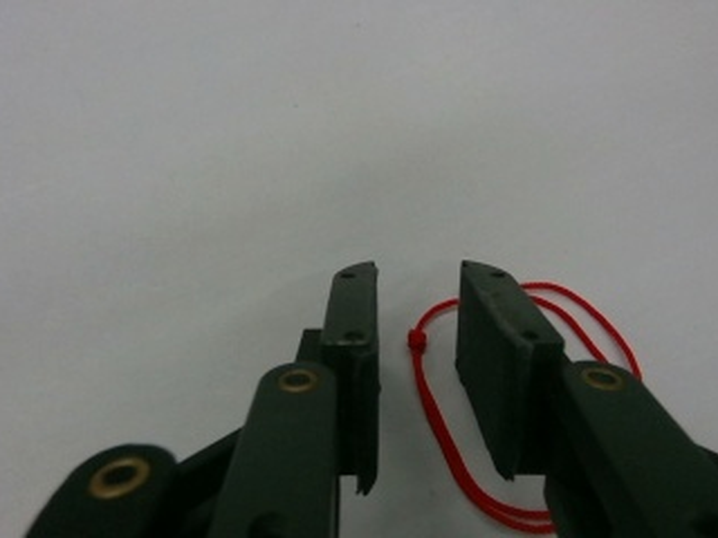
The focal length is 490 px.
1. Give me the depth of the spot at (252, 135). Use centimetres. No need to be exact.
15 cm
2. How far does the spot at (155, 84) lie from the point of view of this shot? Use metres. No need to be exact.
0.16 m
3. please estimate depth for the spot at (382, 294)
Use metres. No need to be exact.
0.12 m
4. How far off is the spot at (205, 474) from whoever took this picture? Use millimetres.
63 mm
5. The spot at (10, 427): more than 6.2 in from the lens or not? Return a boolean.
false
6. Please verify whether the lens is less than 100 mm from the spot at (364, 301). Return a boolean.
true
